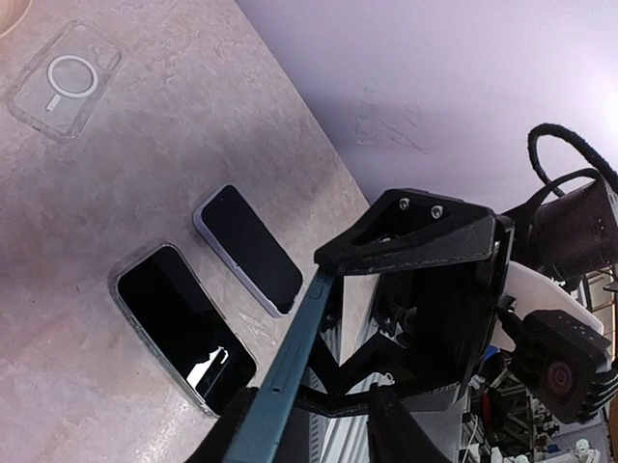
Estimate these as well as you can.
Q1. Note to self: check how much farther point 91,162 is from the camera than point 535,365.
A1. roughly 12.9 cm

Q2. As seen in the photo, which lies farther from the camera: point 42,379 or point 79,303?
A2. point 79,303

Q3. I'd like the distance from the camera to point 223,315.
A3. roughly 29.9 cm

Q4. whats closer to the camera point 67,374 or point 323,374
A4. point 323,374

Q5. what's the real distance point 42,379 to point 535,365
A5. roughly 28.2 cm

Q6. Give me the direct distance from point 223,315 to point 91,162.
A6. roughly 18.2 cm

